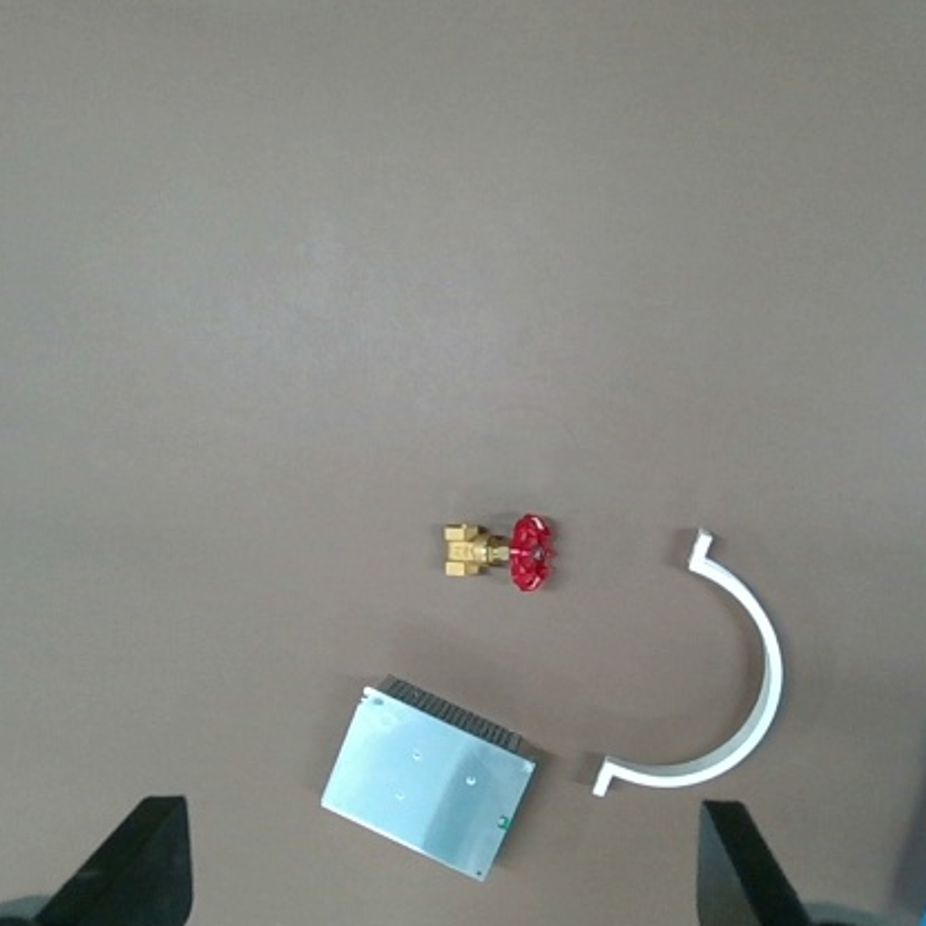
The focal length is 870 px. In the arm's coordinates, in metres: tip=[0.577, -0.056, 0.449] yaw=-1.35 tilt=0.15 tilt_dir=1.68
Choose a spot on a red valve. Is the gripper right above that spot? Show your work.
Red valve: at (532, 550)
Spot straight below the gripper: (581, 561)
Gap right in the picture ~ -0.030 m
Gap up in the picture ~ 0.013 m
Picture right, in the arm's axes = (cos(yaw), sin(yaw)) = (cos(-1.35), sin(-1.35)) = (0.219, -0.976)
Picture up, in the arm's axes = (-sin(yaw), cos(yaw)) = (0.976, 0.219)
Move = gap right * picture right + gap up * picture up = -0.030 * (0.219, -0.976) + 0.013 * (0.976, 0.219) = (0.006, 0.032) m
New position = tip + move = (0.577, -0.056) + (0.006, 0.032) = (0.583, -0.024) m
Distance to move = sqrt(0.006**2 + 0.032**2) = 0.033 m
Lined up (within 0.02 m)? 0.033 >= 0.02, so no
